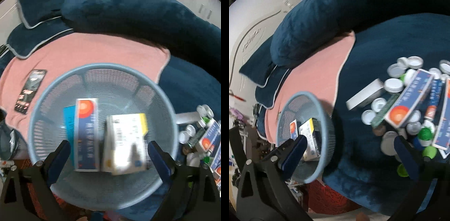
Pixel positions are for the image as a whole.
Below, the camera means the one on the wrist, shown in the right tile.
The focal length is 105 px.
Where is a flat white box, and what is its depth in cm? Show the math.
Location: (366, 96)
Edges: (348, 110), (383, 83)
Size in the image = sqrt((383 - 348)**2 + (110 - 83)**2) = 44 px
Real size ~ 9.7 cm
Depth = focal length * real size / size in the image = 105 * 9.7 / 44 = 23.1 cm
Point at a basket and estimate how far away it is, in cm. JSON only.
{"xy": [327, 125], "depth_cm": 19.8}
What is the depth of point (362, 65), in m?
0.292
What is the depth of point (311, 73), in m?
0.425
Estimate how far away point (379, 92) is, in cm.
20.8
